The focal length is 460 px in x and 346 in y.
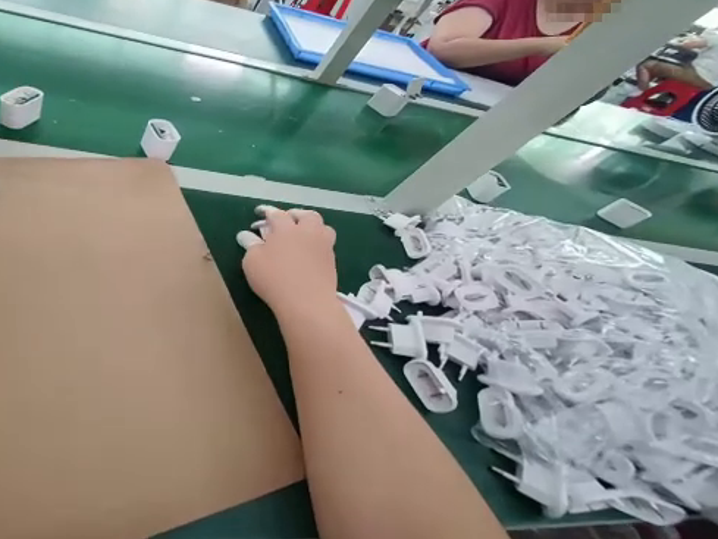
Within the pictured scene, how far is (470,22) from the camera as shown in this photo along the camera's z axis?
128.4cm

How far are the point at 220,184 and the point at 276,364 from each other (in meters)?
0.25

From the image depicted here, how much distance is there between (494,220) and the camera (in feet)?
2.13

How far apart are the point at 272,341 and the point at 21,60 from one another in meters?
0.61

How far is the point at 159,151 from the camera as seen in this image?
1.515ft

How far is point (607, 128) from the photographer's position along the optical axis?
163.6 cm

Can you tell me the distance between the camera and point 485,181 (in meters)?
0.77

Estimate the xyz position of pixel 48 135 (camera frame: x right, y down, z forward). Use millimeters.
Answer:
(-336, -186, 417)

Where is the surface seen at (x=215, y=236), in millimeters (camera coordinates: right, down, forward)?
(-136, -37, 440)

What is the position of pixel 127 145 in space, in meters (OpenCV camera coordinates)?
(-0.257, -0.181, 0.464)

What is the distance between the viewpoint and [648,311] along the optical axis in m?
0.59

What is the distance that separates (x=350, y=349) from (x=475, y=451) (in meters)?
0.18

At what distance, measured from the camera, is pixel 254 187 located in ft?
1.70

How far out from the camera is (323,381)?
1.133 ft

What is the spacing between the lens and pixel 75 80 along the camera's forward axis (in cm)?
49.9
